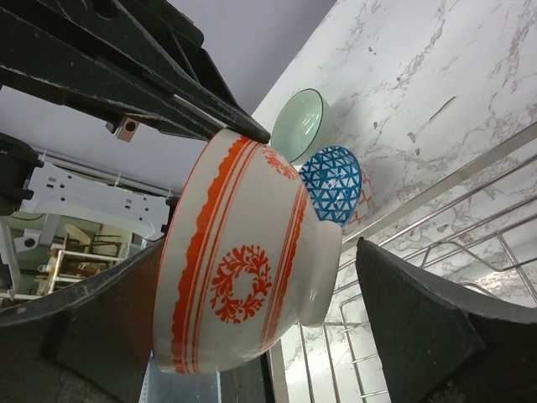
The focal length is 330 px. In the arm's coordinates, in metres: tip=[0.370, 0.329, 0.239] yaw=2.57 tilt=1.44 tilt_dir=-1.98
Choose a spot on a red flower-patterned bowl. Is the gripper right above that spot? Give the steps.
Red flower-patterned bowl: pixel (250, 256)
Spot straight below the gripper: (475, 305)
Error right in the image ≈ 0.024 m (measured in the arm's xy plane; from this camera angle, the point appears left of the landing spot)
Error up in the image ≈ -0.015 m (measured in the arm's xy plane; from this camera angle, the point appears above the landing spot)
Image right, in the arm's axes = (cos(yaw), sin(yaw)) = (cos(2.57), sin(2.57)) = (-0.841, 0.541)
Image up, in the arm's axes = (-sin(yaw), cos(yaw)) = (-0.541, -0.841)
Move = error right · image right + error up · image up = 0.024 · (-0.841, 0.541) + (-0.015) · (-0.541, -0.841) = (-0.012, 0.026) m
Goal = tip + move = (0.370, 0.329) + (-0.012, 0.026) = (0.358, 0.355) m
Distance to move = √((-0.012)² + 0.026²) = 0.029 m
Lined up (within 0.02 m)? 0.029 ≥ 0.02, so no
